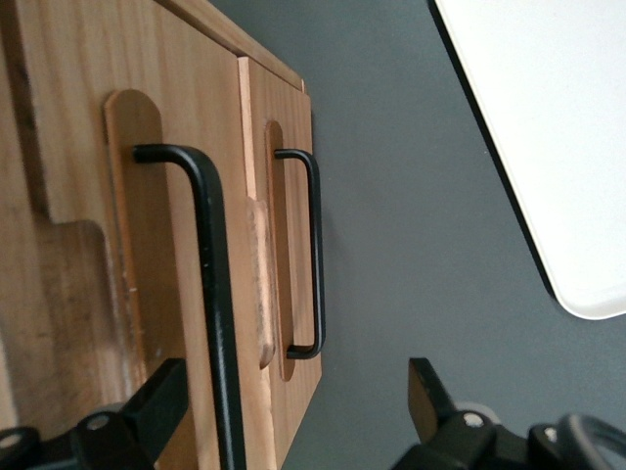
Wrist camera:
In this picture, how far from the camera is pixel (324, 180) (cm)? A rough figure will do. Reply in plain English.
Roughly 42 cm from the viewpoint.
In this picture, how far from the camera is pixel (12, 225) (cm)? A rough figure will do. Reply in plain English.
Roughly 10 cm from the viewpoint.
In this picture, how far from the camera is pixel (338, 143) (cm)? A rough figure will do. Reply in plain English.
Roughly 40 cm from the viewpoint.
